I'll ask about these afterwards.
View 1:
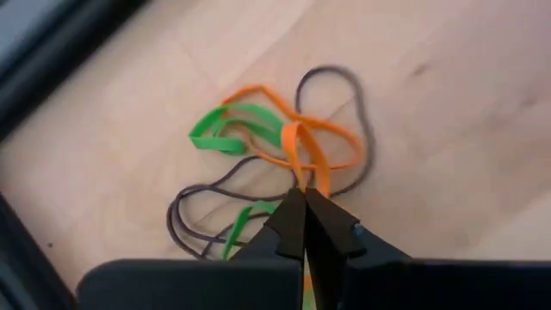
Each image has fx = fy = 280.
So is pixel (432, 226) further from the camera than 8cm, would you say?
yep

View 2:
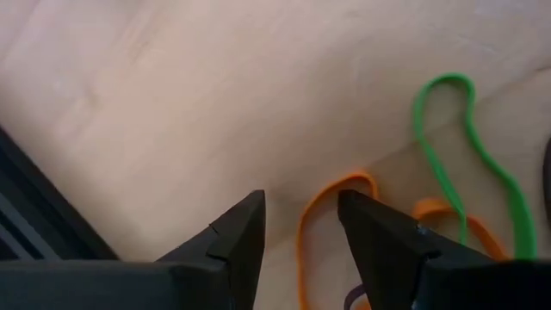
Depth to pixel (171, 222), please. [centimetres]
12.4

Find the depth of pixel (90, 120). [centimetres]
12.0

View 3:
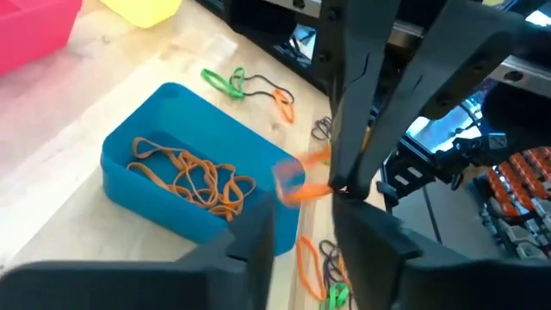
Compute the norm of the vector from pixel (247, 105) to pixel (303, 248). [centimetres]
24.3

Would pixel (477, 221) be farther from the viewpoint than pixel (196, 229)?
yep

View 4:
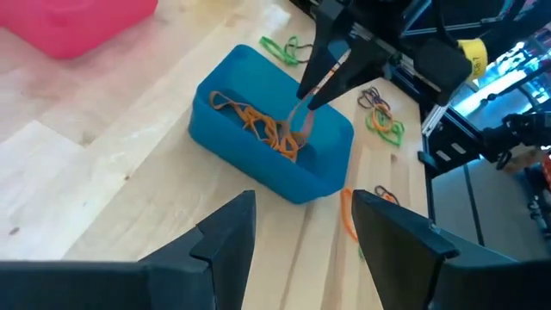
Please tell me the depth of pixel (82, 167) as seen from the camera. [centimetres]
24.6

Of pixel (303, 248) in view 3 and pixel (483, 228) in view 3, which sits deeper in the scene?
pixel (483, 228) in view 3

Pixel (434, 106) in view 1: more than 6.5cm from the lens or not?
yep

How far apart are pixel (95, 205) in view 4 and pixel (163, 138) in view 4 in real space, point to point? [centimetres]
9.3

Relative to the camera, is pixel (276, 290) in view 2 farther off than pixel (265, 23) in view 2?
yep

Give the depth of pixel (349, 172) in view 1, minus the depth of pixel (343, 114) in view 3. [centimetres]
4.5

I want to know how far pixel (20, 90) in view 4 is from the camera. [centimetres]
25.0

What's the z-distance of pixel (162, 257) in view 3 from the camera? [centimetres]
25.3

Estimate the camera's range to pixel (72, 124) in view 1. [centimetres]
16.5

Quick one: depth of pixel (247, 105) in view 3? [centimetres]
46.1

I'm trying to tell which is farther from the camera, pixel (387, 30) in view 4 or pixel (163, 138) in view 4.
pixel (163, 138) in view 4

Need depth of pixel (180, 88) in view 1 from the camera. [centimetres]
15.5

